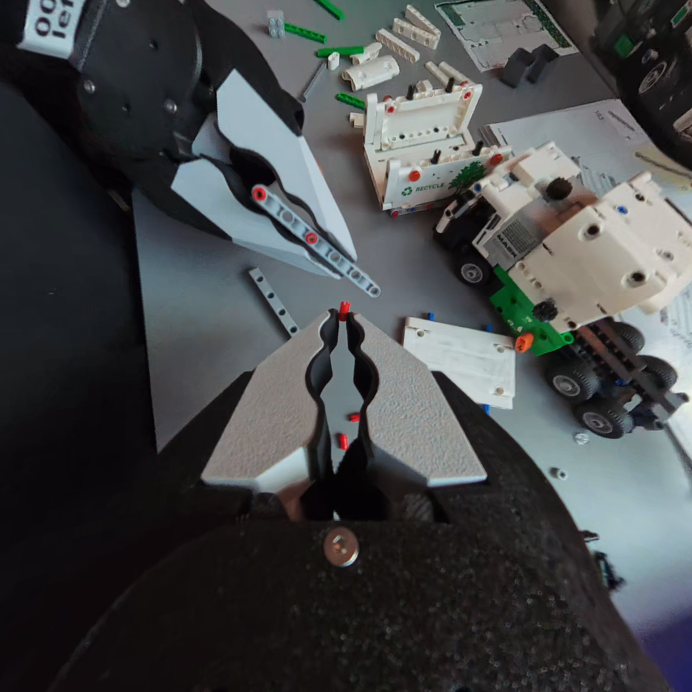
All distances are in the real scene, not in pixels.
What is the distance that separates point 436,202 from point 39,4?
9.54 inches

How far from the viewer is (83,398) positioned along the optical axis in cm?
17.4

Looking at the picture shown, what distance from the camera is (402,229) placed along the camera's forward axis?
0.26 m

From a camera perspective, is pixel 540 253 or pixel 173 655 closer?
pixel 173 655

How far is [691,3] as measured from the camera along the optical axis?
0.27m

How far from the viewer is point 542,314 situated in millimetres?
181

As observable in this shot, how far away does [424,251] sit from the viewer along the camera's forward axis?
0.25m

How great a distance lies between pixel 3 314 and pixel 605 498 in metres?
0.39

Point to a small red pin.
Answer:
(344, 309)

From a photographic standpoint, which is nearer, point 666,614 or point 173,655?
point 173,655

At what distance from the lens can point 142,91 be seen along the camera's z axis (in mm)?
139

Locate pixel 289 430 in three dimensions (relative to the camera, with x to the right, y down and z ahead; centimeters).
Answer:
(-1.5, 2.2, 7.5)

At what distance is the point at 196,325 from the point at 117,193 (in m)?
0.14

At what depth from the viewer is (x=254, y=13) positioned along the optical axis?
0.31 meters

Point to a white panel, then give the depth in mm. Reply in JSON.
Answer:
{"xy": [460, 355], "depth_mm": 221}

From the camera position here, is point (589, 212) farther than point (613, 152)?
No

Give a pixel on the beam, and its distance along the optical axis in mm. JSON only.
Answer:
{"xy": [318, 245], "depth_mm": 157}

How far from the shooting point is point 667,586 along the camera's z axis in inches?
7.83

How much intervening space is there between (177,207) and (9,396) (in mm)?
125

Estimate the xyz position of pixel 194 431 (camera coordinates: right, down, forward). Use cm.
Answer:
(-3.9, 2.2, 7.5)
